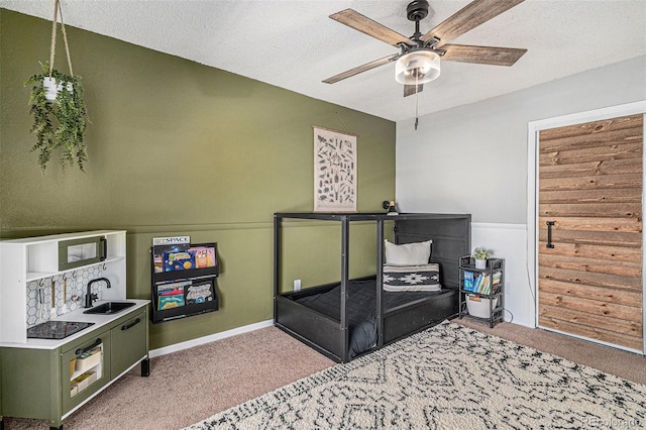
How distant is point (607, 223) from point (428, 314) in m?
1.69

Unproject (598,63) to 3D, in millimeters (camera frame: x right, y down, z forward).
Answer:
(2289, -1264, 2607)

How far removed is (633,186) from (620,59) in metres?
1.04

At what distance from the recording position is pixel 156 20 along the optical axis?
2057mm

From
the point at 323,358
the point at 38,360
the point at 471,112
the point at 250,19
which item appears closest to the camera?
the point at 38,360

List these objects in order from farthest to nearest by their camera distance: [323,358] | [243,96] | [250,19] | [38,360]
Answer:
[243,96], [323,358], [250,19], [38,360]

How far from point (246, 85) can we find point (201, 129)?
0.64 m

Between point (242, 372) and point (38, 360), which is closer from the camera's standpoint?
point (38, 360)

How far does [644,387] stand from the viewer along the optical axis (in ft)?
6.66

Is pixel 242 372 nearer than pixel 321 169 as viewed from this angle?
Yes

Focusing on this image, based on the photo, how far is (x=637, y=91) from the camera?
2510 mm

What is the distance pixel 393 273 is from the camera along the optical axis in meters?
3.28

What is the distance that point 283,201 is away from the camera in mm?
3229

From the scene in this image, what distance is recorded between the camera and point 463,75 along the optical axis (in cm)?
284

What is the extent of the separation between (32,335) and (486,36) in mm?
3284

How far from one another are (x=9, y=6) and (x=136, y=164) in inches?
44.1

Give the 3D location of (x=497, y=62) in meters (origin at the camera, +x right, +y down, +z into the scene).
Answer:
(1.09, -0.96, 1.97)

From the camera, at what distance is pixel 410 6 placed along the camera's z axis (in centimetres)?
184

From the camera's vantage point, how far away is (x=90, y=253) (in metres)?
1.95

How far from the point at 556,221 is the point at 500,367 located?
1.55 metres

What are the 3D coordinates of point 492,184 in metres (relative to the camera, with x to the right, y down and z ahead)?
(1.82, -0.33, 3.37)

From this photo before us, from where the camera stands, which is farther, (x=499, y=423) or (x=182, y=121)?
(x=182, y=121)

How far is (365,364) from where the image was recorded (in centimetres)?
230
